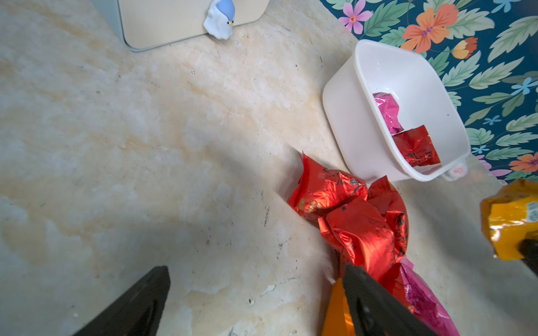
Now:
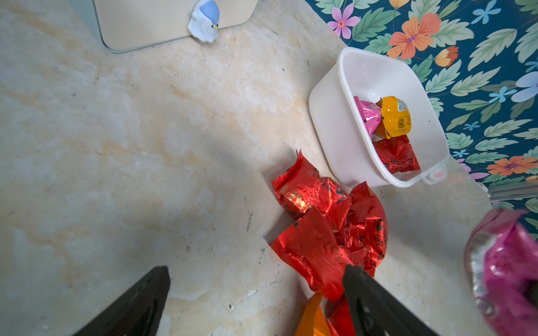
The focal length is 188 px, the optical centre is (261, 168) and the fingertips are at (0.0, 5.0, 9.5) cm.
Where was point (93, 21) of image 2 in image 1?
[116, 22]
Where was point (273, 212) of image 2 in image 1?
[289, 208]
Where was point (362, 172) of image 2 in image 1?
[381, 166]
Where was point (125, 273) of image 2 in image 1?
[148, 265]
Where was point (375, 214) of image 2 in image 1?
[395, 208]
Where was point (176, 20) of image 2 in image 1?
[192, 18]
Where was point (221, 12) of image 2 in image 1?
[236, 8]
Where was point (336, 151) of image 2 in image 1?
[353, 146]
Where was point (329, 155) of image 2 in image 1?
[344, 151]
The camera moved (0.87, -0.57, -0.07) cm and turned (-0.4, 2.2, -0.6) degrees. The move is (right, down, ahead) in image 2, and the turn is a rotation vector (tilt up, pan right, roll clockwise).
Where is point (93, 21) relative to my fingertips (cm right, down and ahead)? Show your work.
Match in image 1: (116, 22)
Lens distortion: small
Corrected for the turn = (116, 22) rotated by (0.4, -2.2, 0.6) degrees = (105, 14)
Shift in x = 105 - 93 = 12 px
Pixels from centre = 105 - 261 = -156 px
Depth = (focal length * move right - pixels from centre * move ahead) / shift = (188 * 0.87 - (-156) * (-0.07)) / 12 = (163.56 - 10.92) / 12 = 152.64 / 12 = 12.7 cm
Right of the camera ≈ -11.4 cm
Down from the camera ≈ -9.3 cm
From the fingertips = (right, down, depth) - fingertips = (-11.4, -9.3, 12.7) - (0.0, 5.0, 9.5) = (-11.4, -14.3, 3.2) cm
Between the fingers? no
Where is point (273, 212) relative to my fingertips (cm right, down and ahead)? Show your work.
Match in image 1: (289, 208)
Lens distortion: small
Corrected for the turn = (289, 208) rotated by (0.4, -2.2, 0.6) degrees = (281, 207)
Shift in x = 281 - 273 = 8 px, too small to triangulate
Estimated depth ≈ 18.7 cm
Right of the camera ≈ 1.2 cm
Down from the camera ≈ 4.1 cm
From the fingertips = (right, down, depth) - fingertips = (1.2, 4.1, 18.7) - (0.0, 5.0, 9.5) = (1.2, -0.9, 9.2) cm
Between the fingers? no
